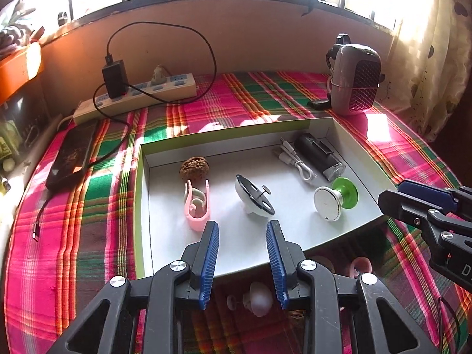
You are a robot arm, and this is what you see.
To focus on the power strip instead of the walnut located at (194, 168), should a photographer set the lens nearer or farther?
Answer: farther
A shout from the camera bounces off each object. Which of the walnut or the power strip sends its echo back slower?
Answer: the power strip
